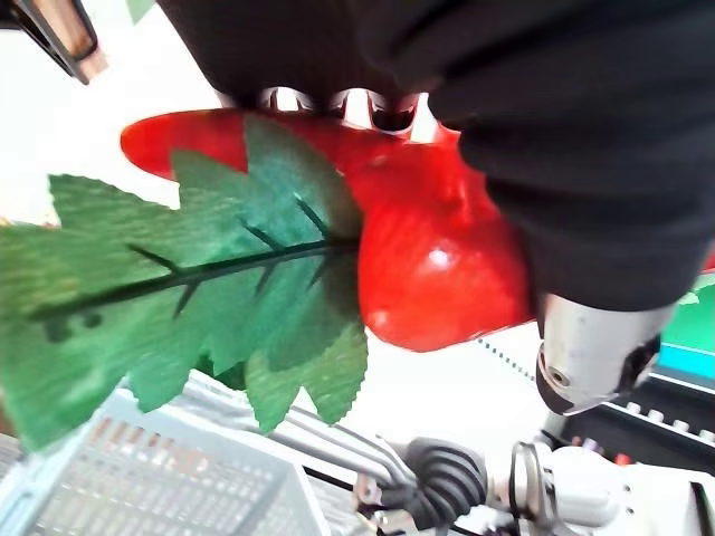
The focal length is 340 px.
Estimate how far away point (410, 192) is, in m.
0.09
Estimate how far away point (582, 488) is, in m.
0.28
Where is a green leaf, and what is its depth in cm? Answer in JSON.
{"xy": [331, 379], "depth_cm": 10.0}
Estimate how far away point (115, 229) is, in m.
0.07
